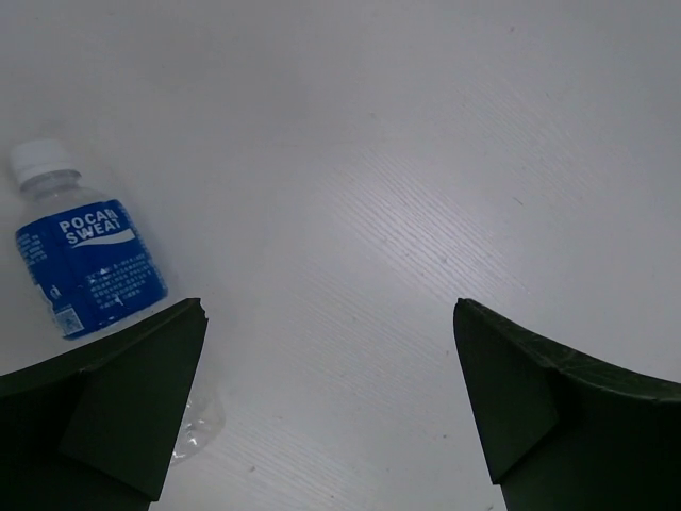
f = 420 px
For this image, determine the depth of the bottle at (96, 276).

Approximately 9.1 inches.

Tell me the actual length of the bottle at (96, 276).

Approximately 4.6 inches.

